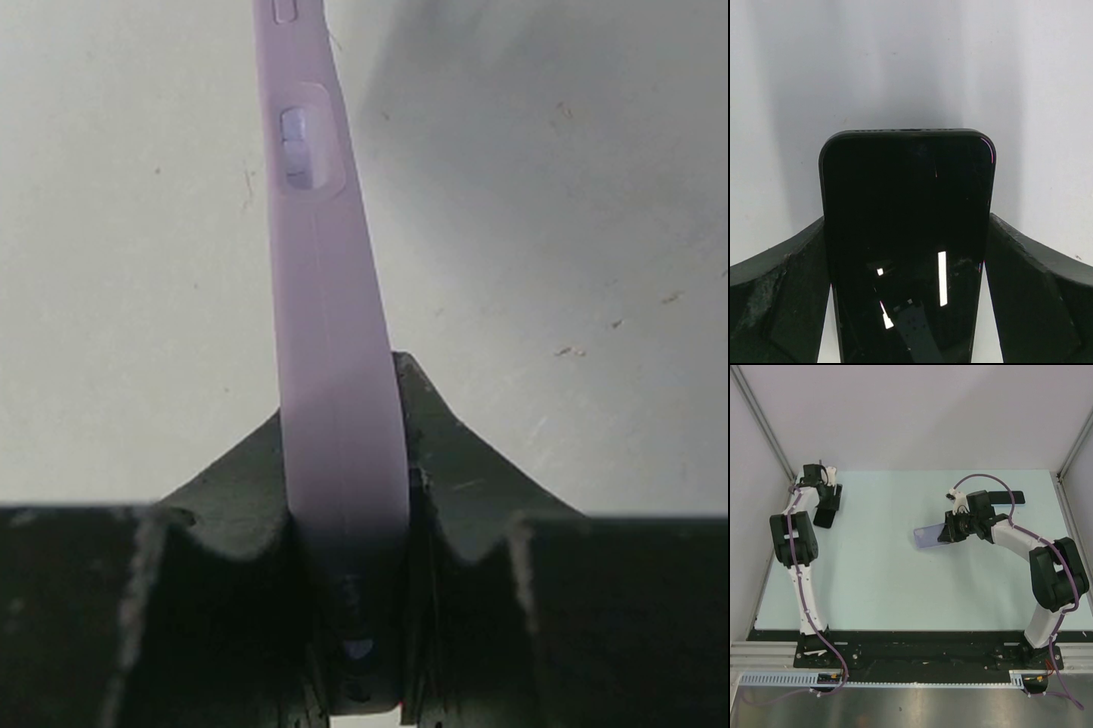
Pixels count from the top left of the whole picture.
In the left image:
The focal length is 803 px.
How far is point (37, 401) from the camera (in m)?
0.33
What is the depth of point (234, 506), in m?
0.08
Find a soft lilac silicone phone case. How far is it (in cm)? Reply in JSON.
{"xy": [317, 252], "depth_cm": 9.8}
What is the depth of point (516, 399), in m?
0.23
